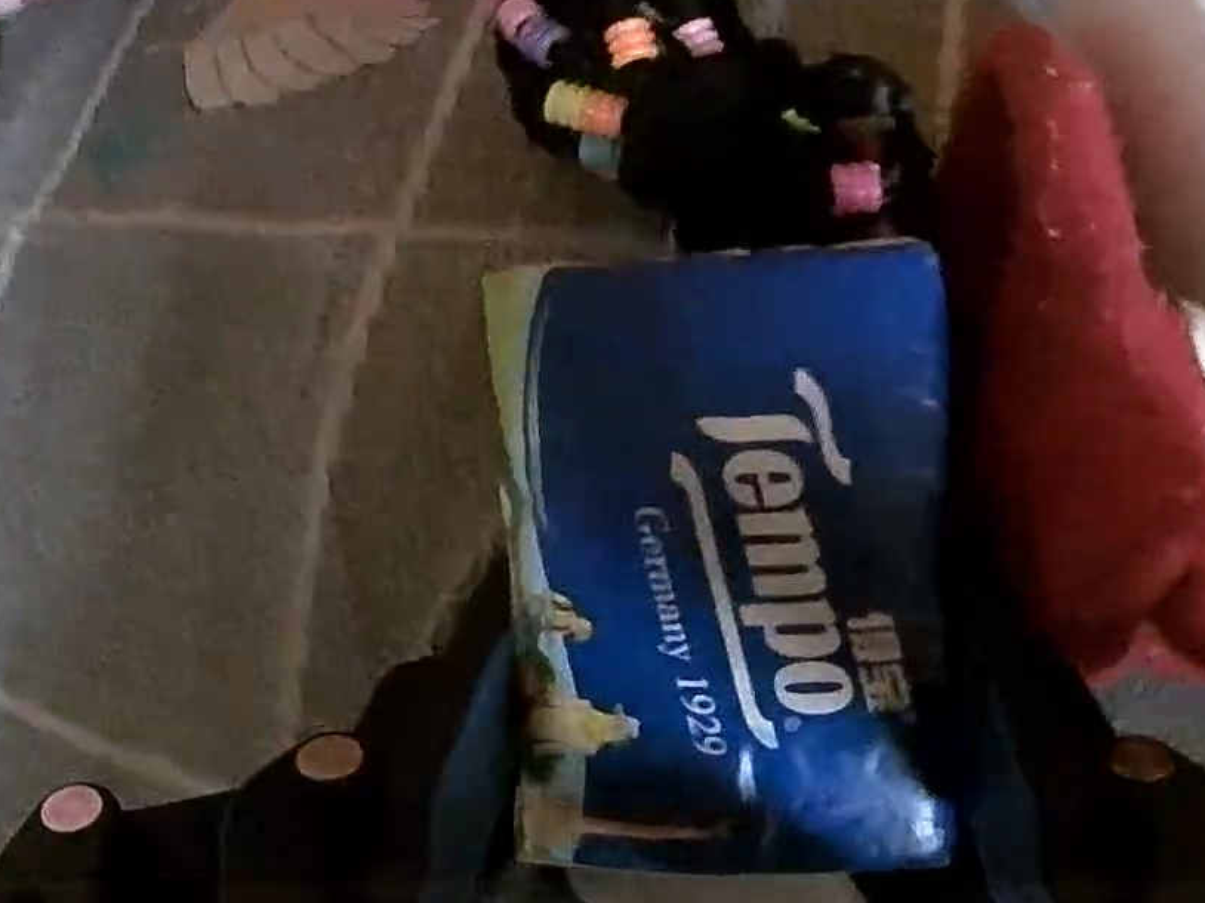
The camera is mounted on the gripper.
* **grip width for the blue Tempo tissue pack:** 4.6cm
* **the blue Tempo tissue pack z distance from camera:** 9.4cm
